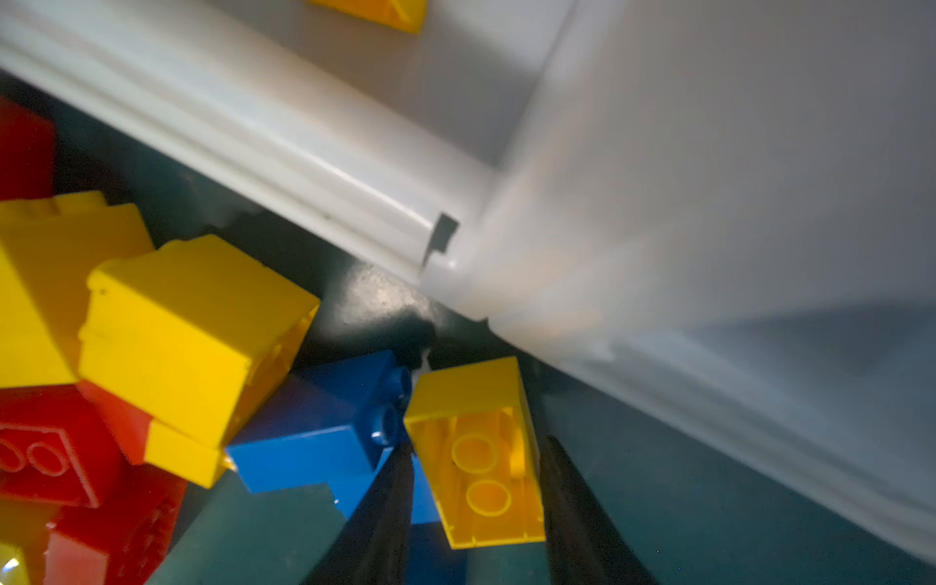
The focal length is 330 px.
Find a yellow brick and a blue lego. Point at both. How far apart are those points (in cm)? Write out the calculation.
Yellow brick: pixel (196, 325), depth ≈ 7.5 cm
Blue lego: pixel (320, 433), depth ≈ 8.2 cm
Difference in the image plane ≈ 3.6 cm
Depth difference = 8.2 - 7.5 = 0.7 cm
Distance = √(difference in the image plane² + depth difference²) = √(3.6² + 0.7²) = 3.7 cm
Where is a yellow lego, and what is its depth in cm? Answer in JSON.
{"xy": [469, 425], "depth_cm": 8.8}
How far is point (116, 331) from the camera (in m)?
0.077
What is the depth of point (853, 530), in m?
0.119
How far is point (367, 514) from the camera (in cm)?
6.7
